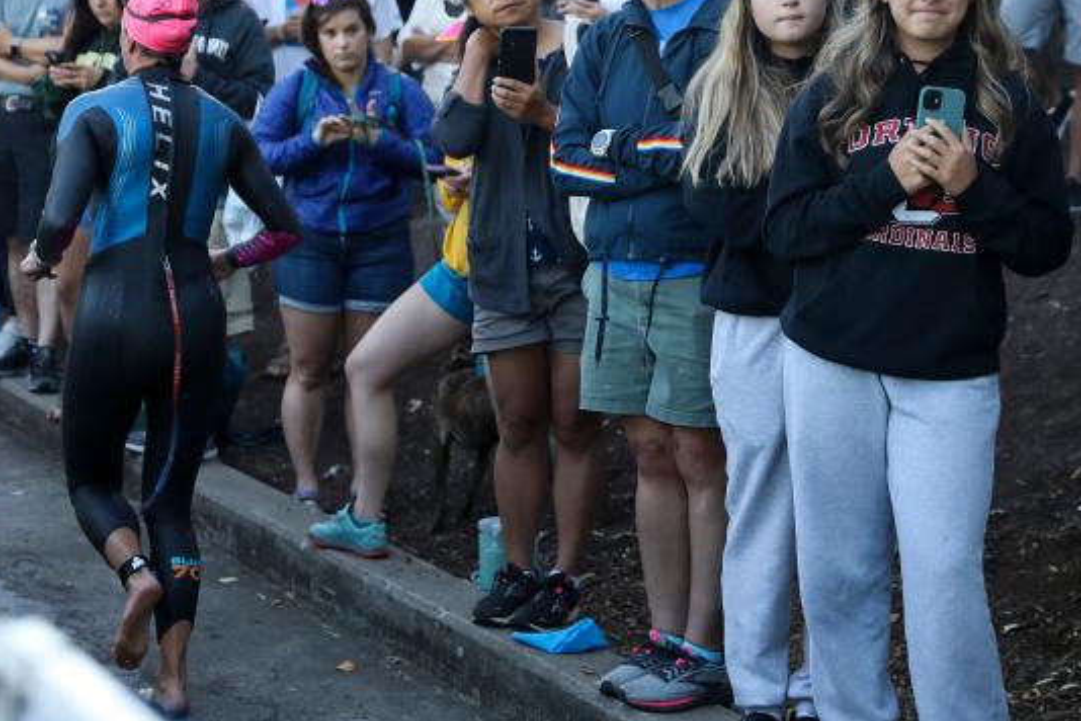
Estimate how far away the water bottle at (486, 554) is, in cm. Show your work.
Edges: (493, 515), (486, 591)
Physical span ≈ 24.0 cm
Apparent span = √((493 - 486)² + (591 - 515)²) = 76 px
Focal length ≈ 2210 px
Depth = focal length · physical span / apparent span = 2210 · 24.0 / 76 = 697.9 cm
